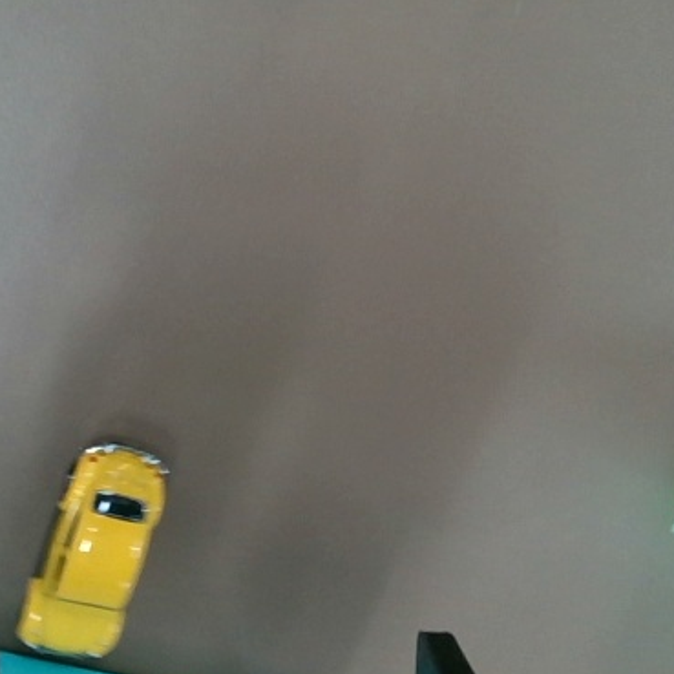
Determine whether the yellow beetle car is wider than 0.9 inches.
yes
How much distance separates the camera from the yellow beetle car?
about 12.4 inches
